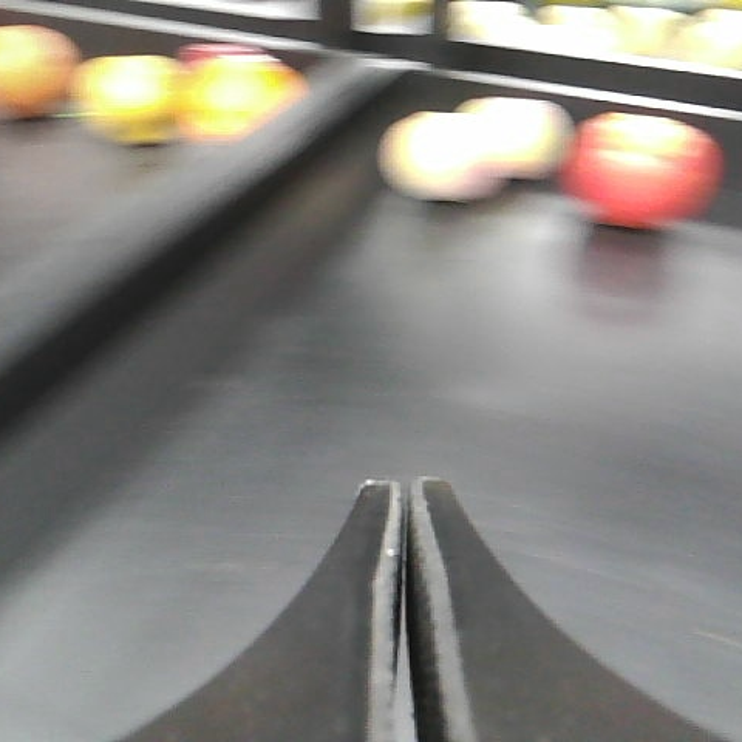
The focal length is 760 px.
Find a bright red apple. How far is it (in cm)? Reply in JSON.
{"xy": [643, 170], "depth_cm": 62.5}
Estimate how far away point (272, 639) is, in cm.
7.5
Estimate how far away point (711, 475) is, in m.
0.437
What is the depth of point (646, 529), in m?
0.403
